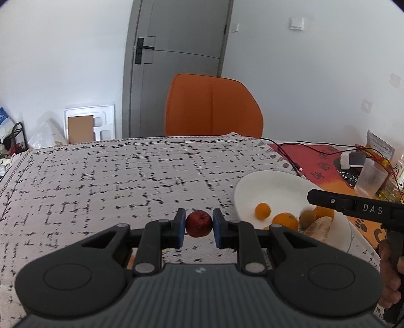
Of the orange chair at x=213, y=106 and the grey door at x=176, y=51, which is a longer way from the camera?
the grey door
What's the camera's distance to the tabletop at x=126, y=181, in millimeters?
approx. 296mm
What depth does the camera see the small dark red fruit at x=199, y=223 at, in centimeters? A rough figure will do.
approx. 13cm
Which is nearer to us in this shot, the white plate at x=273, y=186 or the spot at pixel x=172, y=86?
the white plate at x=273, y=186
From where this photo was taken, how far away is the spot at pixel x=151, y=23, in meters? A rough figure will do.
approx. 1.15m
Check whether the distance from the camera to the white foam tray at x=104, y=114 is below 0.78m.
nope
